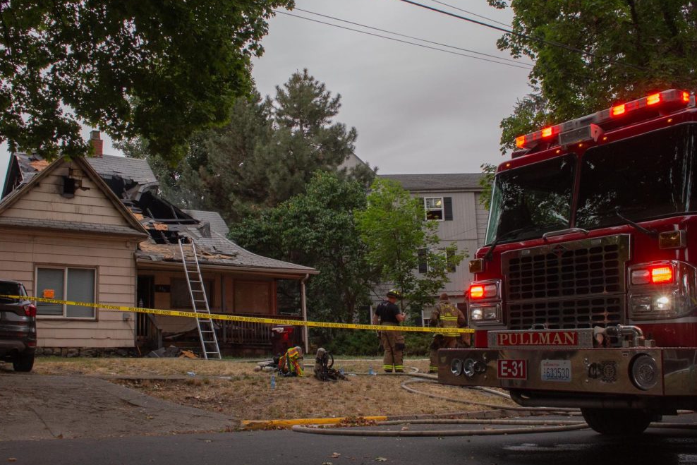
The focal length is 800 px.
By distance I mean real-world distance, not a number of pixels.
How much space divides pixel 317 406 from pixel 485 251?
483 cm

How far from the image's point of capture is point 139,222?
22.4 metres

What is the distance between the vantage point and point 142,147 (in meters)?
49.3

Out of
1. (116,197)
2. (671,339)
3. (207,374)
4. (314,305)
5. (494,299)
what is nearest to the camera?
(671,339)

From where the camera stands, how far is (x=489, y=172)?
19.9 m

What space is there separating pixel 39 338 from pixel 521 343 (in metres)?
16.4

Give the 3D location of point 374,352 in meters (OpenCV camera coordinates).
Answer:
(0.98, 4.54, 30.46)

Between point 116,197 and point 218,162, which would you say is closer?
point 116,197

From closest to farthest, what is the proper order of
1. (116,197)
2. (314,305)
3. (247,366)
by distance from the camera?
1. (247,366)
2. (116,197)
3. (314,305)

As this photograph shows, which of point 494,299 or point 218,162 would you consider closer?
point 494,299

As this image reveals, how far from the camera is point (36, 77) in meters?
10.9

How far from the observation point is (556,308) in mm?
6781

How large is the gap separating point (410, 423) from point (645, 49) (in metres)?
9.43

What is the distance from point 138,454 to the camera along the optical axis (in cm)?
728

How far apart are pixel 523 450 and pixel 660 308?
2.27m

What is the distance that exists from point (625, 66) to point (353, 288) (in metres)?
22.1

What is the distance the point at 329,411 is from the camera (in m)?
11.2

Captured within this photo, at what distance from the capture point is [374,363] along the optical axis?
21168 millimetres

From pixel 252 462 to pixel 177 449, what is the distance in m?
1.25

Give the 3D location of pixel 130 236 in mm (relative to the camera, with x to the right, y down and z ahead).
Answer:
(-5979, 96, 22017)

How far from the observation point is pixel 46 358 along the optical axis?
19063mm

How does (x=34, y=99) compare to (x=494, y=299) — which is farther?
(x=34, y=99)

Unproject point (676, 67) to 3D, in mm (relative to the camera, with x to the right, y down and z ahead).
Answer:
(6036, -3034, 14648)
